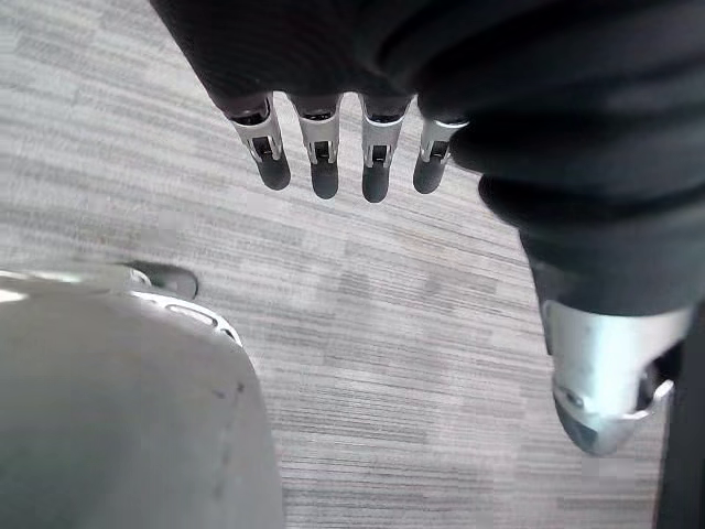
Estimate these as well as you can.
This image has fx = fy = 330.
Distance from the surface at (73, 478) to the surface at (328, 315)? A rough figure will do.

49 centimeters

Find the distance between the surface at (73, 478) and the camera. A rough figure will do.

13 centimeters

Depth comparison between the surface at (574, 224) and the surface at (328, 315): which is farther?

The surface at (328, 315)

